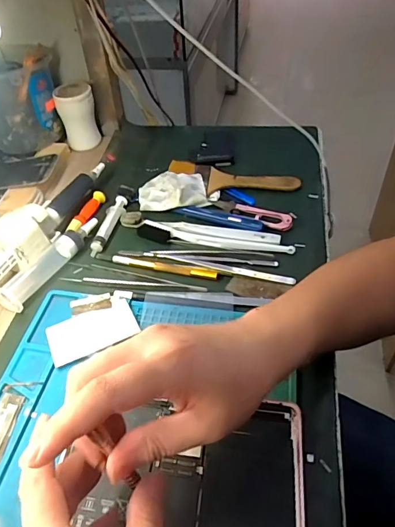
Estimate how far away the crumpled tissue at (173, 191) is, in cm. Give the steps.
Endpoints: (138, 195), (205, 186)
Real size ≈ 8.4 cm
Size in the image = √((205 - 138)² + (195 - 186)²) = 68 px
Focal length ≈ 420 px
Depth = focal length · real size / size in the image = 420 · 8.4 / 68 = 51.9 cm
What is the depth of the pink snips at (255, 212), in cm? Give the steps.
Endpoints: (213, 205), (293, 221)
Real size ≈ 9.5 cm
Size in the image = √((293 - 213)² + (221 - 205)²) = 82 px
Depth = focal length · real size / size in the image = 420 · 9.5 / 82 = 48.7 cm
